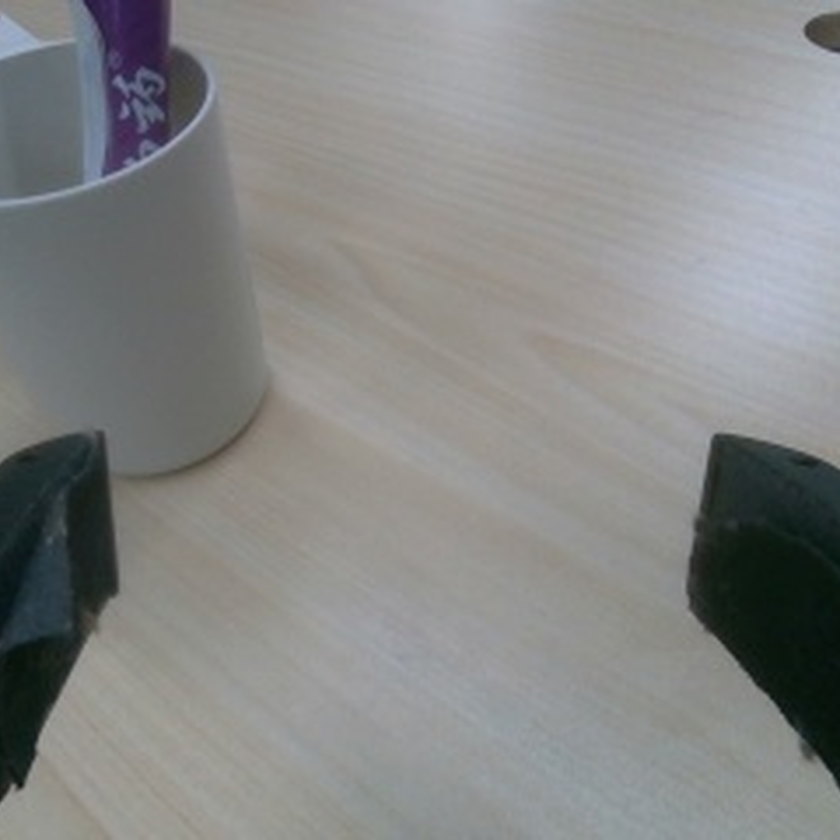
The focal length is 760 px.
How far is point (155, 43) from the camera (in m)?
0.166
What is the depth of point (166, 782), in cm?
16.9
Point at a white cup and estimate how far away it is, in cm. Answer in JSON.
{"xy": [99, 267], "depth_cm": 16.7}
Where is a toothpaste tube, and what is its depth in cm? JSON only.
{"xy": [124, 40], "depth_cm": 16.4}
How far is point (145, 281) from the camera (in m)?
0.174
